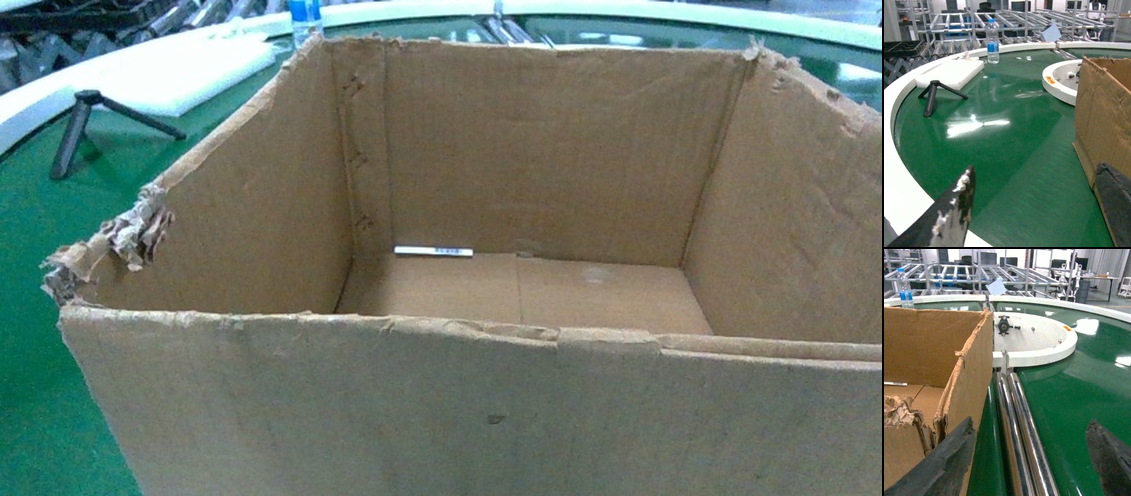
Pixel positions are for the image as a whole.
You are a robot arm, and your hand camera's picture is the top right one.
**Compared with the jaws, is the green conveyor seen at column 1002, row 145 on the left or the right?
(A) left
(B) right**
A

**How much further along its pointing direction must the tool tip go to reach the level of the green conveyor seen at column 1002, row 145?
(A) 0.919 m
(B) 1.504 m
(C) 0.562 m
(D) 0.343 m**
D

